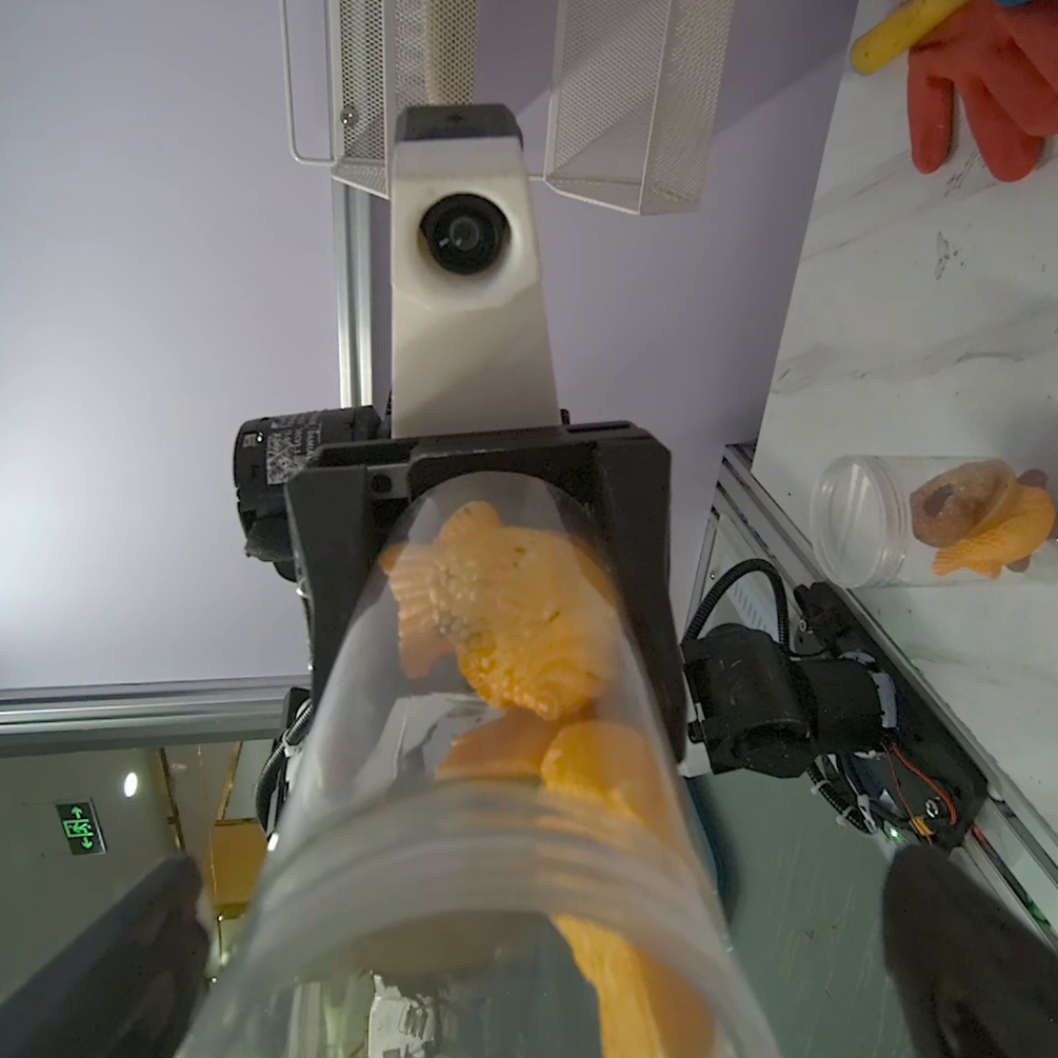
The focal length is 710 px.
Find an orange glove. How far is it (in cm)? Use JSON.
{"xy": [1017, 59], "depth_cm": 38.2}
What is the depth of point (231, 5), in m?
0.522
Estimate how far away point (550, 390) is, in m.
0.198
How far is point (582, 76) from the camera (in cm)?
55.6
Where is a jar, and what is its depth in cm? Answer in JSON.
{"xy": [912, 519], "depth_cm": 35.5}
